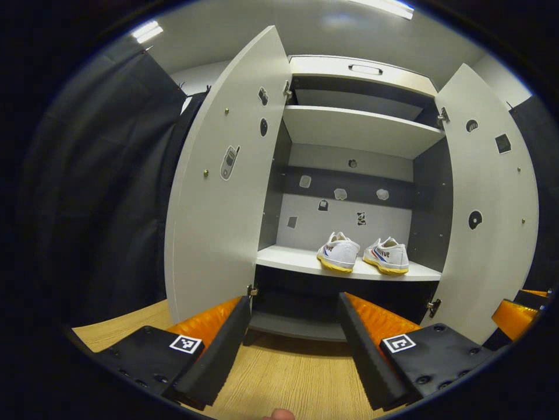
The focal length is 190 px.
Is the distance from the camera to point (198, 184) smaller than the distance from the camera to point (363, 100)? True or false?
True.
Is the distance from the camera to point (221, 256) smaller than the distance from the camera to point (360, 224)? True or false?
True.
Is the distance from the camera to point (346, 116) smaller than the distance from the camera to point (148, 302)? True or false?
True.
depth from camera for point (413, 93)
14.4 inches.
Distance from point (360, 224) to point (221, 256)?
21.0 inches.
